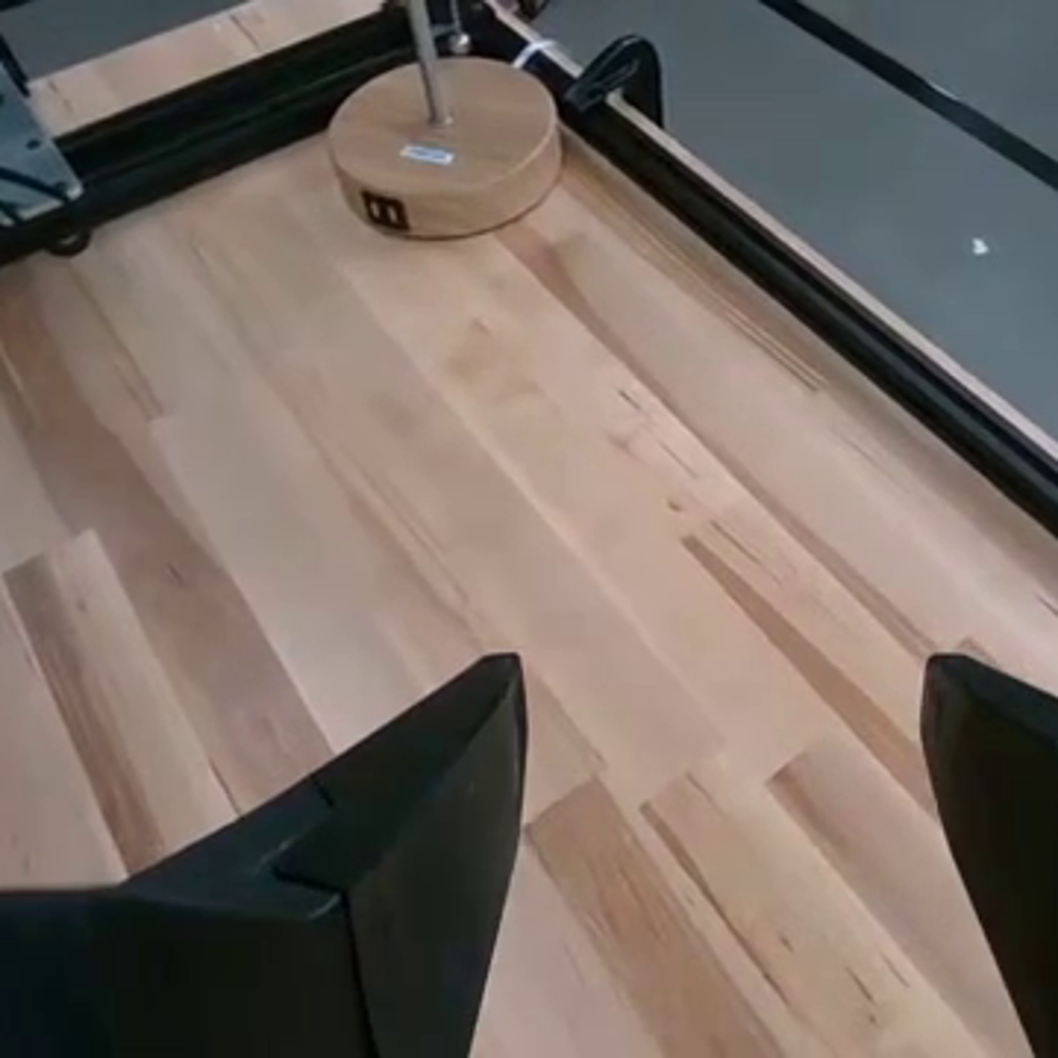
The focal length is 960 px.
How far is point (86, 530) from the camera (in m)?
0.462
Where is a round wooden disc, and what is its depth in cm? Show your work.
Location: (439, 180)
Opposite edges: (340, 170), (556, 127)
Span in the image = √((556 − 340)² + (170 − 127)²) = 220 px
True span ≈ 13.1 cm
Depth = focal length × true span ÷ span in the image = 960 × 13.1 ÷ 220 = 57.2 cm
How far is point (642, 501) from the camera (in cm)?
46.3
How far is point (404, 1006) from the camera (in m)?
0.068
